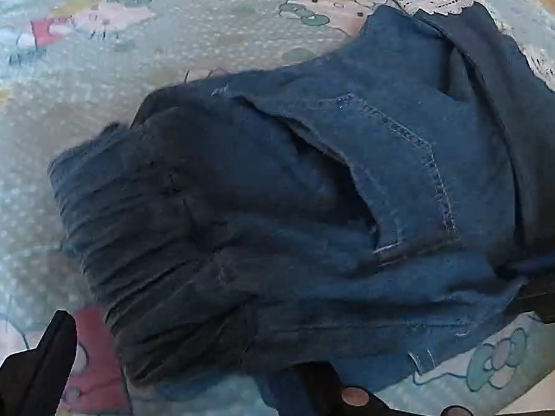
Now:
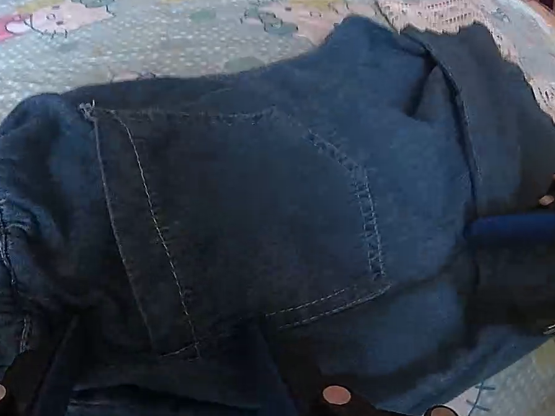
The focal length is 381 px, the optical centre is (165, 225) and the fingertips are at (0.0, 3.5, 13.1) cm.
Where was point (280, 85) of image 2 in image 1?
[346, 74]
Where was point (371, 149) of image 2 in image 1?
[430, 126]
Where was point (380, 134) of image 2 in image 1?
[433, 113]
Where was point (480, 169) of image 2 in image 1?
[510, 135]
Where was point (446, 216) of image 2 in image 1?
[492, 177]
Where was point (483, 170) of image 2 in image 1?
[512, 135]
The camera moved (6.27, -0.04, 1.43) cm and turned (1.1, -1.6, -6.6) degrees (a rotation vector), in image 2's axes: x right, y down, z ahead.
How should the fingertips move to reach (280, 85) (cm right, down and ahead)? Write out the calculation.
Match in image 1: (346, 74)
Lens distortion: too large to triangulate
Depth ≈ 19.0 cm
Right of the camera ≈ 6.2 cm
Down from the camera ≈ -7.6 cm
From the fingertips = (right, down, depth) − fingertips = (6.2, -7.6, 19.0) − (0.0, 3.5, 13.1) = (6.2, -11.1, 5.9) cm
If I closed now, would that point be between the fingertips? no
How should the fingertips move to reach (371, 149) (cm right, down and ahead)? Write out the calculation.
Match in image 1: (430, 126)
Lens distortion: too large to triangulate
Depth ≈ 15.8 cm
Right of the camera ≈ 9.7 cm
Down from the camera ≈ -3.6 cm
From the fingertips = (right, down, depth) − fingertips = (9.7, -3.6, 15.8) − (0.0, 3.5, 13.1) = (9.7, -7.1, 2.7) cm
If I closed now, would that point be between the fingertips? no
